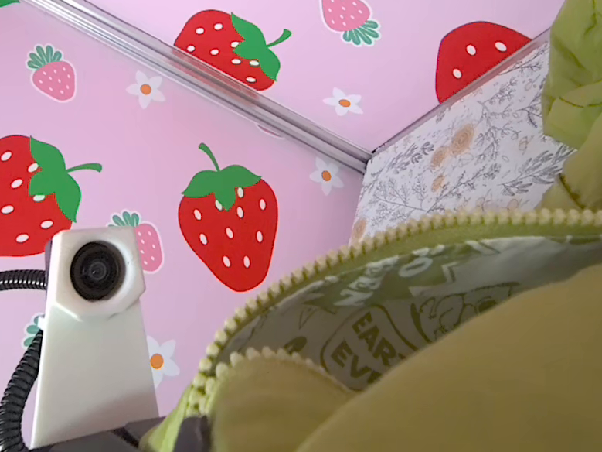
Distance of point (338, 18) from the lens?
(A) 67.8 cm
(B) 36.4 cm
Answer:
(A)
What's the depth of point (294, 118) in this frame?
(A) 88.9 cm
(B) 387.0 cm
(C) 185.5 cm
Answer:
(A)
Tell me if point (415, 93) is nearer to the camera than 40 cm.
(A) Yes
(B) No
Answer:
(B)
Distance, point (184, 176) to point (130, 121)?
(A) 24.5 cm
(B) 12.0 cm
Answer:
(B)
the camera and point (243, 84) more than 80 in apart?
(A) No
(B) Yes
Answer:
(A)
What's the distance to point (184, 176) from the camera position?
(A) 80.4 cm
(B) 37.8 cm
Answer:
(A)
